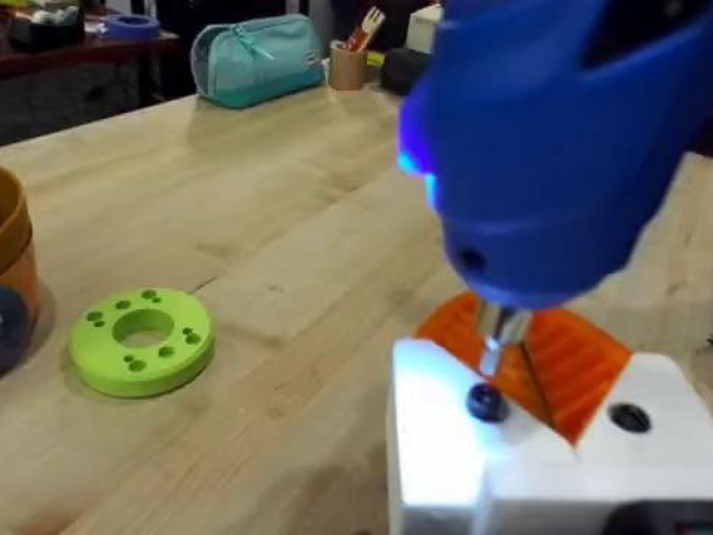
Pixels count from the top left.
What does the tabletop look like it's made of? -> Light-coloured wood
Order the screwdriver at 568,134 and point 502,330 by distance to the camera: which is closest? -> screwdriver at 568,134
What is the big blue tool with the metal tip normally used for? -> Driving screws
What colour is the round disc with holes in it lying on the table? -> The disc is bright green.
